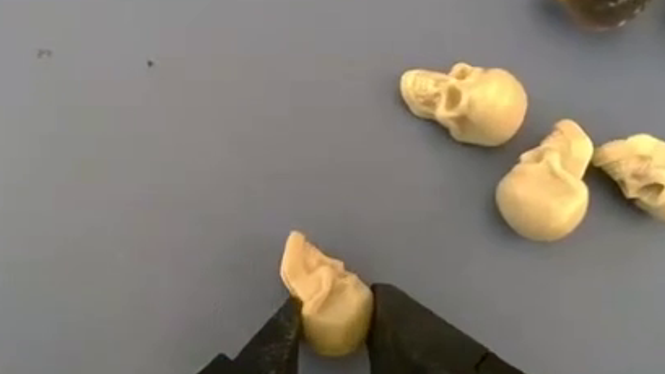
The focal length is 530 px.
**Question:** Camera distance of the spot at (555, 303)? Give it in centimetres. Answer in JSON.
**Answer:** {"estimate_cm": 11.2}

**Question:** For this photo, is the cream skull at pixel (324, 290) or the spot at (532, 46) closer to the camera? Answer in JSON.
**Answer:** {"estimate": "cream skull at pixel (324, 290)"}

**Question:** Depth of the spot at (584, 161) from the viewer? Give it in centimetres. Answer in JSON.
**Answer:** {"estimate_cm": 10.8}

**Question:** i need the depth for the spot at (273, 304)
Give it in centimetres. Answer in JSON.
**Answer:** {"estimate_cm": 10.6}

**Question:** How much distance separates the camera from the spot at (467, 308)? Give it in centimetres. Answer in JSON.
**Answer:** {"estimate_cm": 11.0}

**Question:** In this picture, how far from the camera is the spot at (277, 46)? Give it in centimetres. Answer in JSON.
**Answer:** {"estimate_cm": 11.6}

